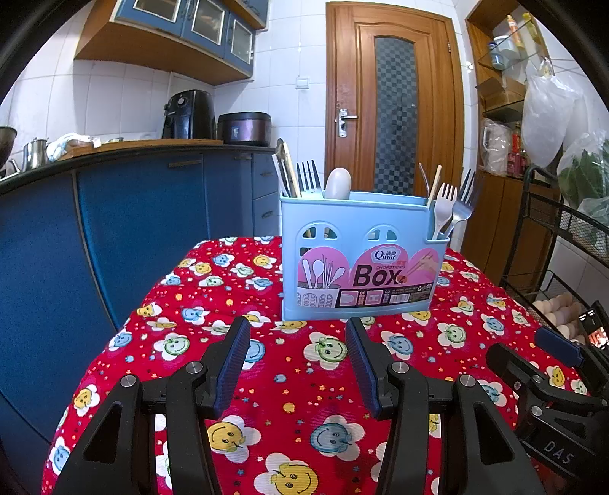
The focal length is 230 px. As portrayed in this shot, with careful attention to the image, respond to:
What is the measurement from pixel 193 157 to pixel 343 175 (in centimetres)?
60.0

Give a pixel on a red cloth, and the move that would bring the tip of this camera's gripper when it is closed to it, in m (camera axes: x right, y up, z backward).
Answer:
[305, 373], offset (0.005, -0.062, -0.056)

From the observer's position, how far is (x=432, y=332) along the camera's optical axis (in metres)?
0.222

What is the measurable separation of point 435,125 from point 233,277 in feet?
4.658

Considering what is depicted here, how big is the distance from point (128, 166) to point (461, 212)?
2.116 ft

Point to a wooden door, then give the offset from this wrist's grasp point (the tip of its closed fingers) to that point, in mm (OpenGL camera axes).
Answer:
(396, 114), offset (567, 893, -973)

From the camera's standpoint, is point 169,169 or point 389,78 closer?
point 169,169

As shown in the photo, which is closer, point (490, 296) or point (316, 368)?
point (316, 368)

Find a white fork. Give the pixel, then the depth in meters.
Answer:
(445, 202), 0.242 meters

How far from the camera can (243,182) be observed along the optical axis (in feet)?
3.275

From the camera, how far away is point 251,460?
110 millimetres

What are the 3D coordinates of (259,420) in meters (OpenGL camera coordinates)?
(-0.030, -0.117, -0.143)

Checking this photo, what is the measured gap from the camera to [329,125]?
48.01 inches

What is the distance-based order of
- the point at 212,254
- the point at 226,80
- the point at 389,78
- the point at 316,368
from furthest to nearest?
1. the point at 226,80
2. the point at 389,78
3. the point at 212,254
4. the point at 316,368

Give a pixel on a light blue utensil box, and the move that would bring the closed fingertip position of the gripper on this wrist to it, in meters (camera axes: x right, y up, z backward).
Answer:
(362, 229), offset (0.057, 0.064, -0.079)

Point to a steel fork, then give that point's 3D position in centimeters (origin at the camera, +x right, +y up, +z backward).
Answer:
[465, 202], at (19.5, 6.9, -22.1)

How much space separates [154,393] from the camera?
0.203 ft

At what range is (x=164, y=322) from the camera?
0.810ft

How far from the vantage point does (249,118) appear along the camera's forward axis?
1.057 m

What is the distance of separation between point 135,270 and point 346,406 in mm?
576

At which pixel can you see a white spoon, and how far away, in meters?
(338, 184), 0.246 meters

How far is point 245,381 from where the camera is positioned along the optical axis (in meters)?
0.176

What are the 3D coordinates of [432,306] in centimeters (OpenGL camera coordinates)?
(18.5, -6.3, -28.6)
